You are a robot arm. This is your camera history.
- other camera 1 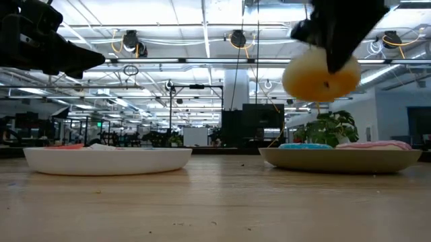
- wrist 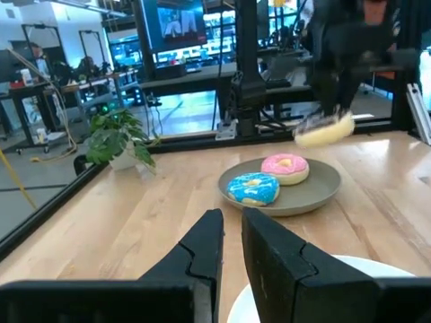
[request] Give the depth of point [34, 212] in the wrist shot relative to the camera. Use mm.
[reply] ~495 millimeters
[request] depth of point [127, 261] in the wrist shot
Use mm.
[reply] ~367 millimeters
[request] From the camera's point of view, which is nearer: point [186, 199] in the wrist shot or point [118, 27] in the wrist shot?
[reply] Point [186, 199] in the wrist shot
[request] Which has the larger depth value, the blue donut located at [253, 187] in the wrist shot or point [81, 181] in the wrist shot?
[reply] Point [81, 181] in the wrist shot
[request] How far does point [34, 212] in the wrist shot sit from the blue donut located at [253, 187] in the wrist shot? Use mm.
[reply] ~384 millimeters
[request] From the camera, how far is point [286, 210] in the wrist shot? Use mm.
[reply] ~404 millimeters
